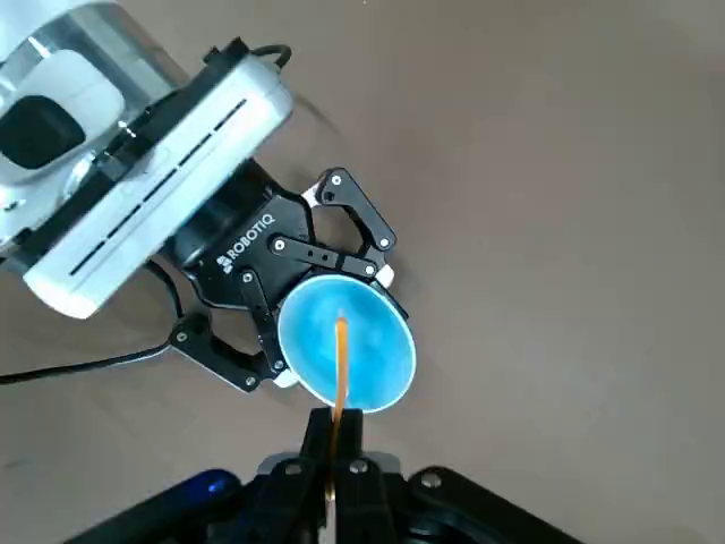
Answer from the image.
What's farther from the viewpoint: pixel (257,27) or pixel (184,496)?
pixel (257,27)
How far is pixel (483,314) from where the picture was taken? Answer in cm.
~33.6 cm
How far does pixel (581,343) lie from the point of view of this shot? Answer in cm.
~33.9 cm
Depth comparison between pixel (339,240) and pixel (342,521): which is farther?
pixel (339,240)
Where along the depth axis is pixel (408,422), counting from the camera? Answer in cm.
~33.4 cm
